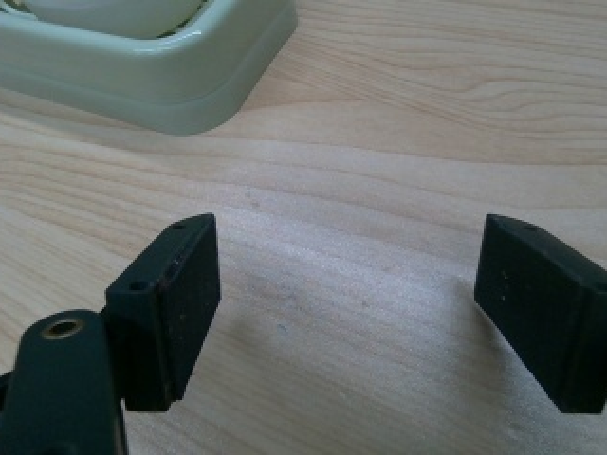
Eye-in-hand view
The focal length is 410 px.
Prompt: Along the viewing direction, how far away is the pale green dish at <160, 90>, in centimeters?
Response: Roughly 13.3 centimeters

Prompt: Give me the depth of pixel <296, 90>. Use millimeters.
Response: Roughly 155 millimeters

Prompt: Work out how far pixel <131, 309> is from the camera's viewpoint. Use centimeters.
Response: Roughly 6.7 centimeters

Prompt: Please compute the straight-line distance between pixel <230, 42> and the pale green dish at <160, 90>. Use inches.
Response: Roughly 1.1 inches

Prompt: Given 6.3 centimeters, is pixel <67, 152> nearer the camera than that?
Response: No

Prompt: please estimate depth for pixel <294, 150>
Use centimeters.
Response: Roughly 14.0 centimeters

